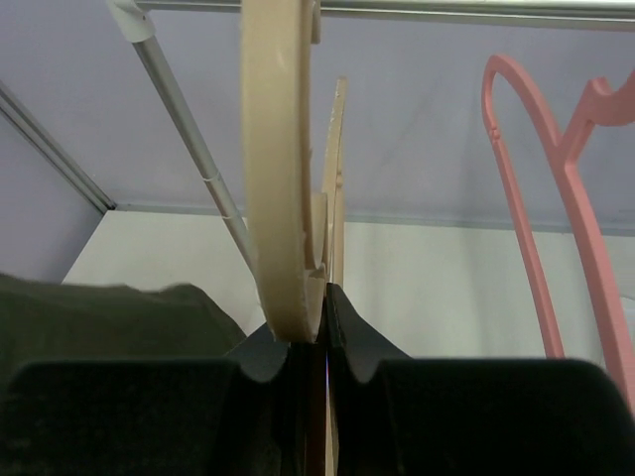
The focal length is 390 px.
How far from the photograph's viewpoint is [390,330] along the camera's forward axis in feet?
2.099

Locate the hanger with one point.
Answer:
[278,178]

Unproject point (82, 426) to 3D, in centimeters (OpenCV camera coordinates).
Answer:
(-1.9, 1.5, 3.1)

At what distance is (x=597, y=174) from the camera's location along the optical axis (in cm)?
60.0

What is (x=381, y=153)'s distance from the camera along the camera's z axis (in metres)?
0.654

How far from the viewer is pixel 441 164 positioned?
64.7 cm

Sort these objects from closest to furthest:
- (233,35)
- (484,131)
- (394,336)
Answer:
1. (233,35)
2. (484,131)
3. (394,336)

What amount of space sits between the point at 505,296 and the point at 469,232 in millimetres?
140

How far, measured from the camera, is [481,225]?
733 mm

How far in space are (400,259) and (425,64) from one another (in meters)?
0.338

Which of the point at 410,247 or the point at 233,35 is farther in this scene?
the point at 410,247

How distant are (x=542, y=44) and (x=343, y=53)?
0.242 metres

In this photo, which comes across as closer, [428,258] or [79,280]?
[428,258]

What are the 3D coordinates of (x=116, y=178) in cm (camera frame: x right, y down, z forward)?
(-45.8, -14.4, 86.3)

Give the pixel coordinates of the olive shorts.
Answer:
(99,317)

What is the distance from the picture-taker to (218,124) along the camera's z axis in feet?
2.201

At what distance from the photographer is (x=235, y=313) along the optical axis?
708 millimetres

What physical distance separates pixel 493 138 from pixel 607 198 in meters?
0.370

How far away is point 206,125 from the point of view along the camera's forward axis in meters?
0.677
